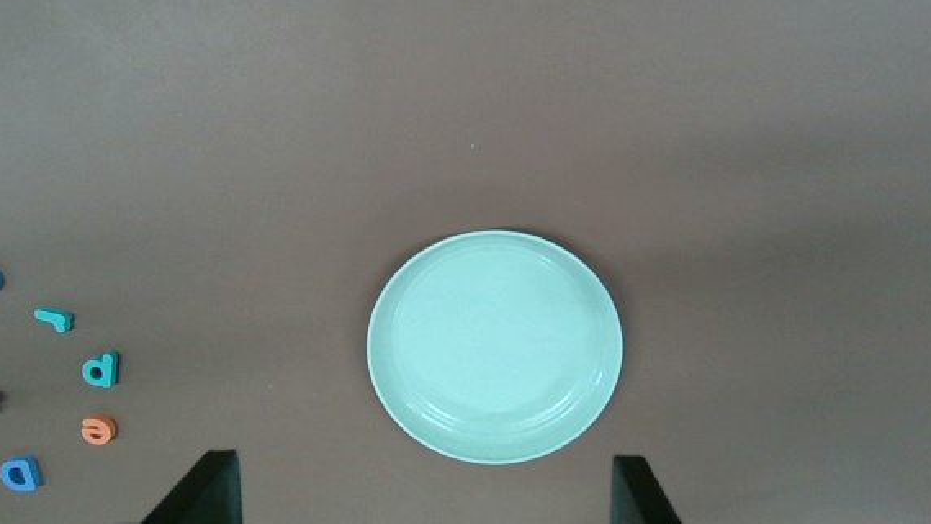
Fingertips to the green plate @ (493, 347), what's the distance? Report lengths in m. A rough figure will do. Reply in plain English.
0.35 m.
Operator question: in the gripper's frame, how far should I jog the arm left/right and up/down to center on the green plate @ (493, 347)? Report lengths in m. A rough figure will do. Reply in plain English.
It's 0.03 m right and 0.07 m down.
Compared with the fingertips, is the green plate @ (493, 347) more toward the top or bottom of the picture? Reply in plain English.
The green plate @ (493, 347) is closer to the top edge than the fingertips.
